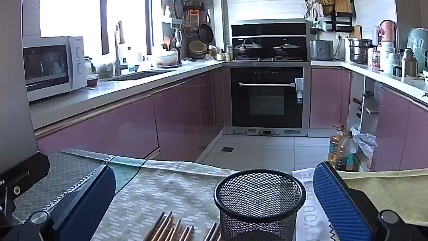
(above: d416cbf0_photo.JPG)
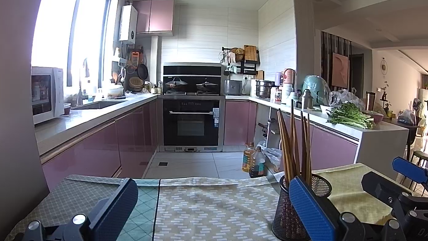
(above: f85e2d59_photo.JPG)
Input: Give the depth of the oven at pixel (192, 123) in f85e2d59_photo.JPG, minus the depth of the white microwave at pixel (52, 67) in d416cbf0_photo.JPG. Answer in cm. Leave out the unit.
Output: 171
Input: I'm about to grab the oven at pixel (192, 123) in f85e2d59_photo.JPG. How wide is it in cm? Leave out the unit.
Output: 90
